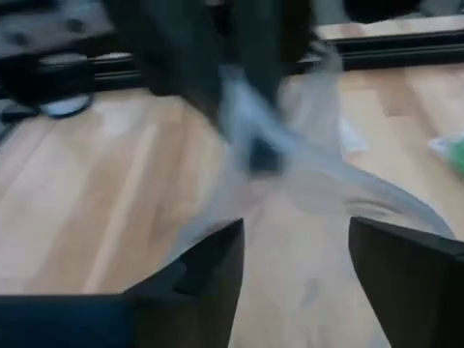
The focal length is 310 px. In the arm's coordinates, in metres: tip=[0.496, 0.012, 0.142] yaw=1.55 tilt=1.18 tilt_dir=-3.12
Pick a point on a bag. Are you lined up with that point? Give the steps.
Bag: pixel (323, 179)
Where the gripper would land if lowered straight down: (295, 229)
Gap right in the picture ≈ 0.035 m
Gap up in the picture ≈ 0.167 m
Picture right, in the arm's axes = (cos(yaw), sin(yaw)) = (cos(1.55), sin(1.55)) = (0.021, 1.000)
Picture up, in the arm's axes = (-sin(yaw), cos(yaw)) = (-1.000, 0.021)
Move = gap right × picture right + gap up × picture up = 0.035 × (0.021, 1.000) + 0.167 × (-1.000, 0.021) = (-0.166, 0.039) m
New position = tip + move = (0.496, 0.012) + (-0.166, 0.039) = (0.330, 0.051) m
Length of the move = √((-0.166)² + 0.039²) = 0.171 m
Lined up (within 0.02 m)? 0.171 ≥ 0.02, so no
